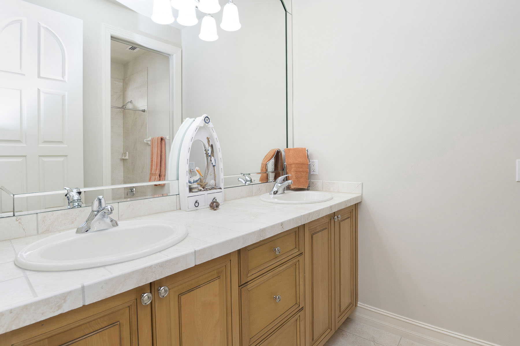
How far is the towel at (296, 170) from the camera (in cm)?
154.5
